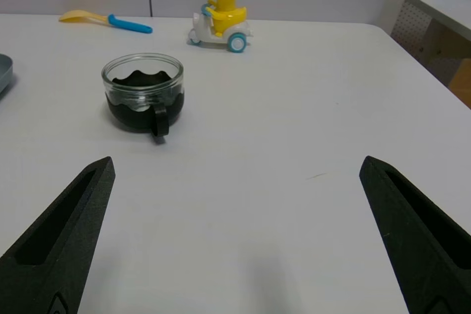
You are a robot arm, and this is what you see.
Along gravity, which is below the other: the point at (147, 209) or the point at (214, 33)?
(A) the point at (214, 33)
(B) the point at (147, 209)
B
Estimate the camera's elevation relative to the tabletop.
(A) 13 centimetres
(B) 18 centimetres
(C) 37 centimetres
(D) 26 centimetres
B
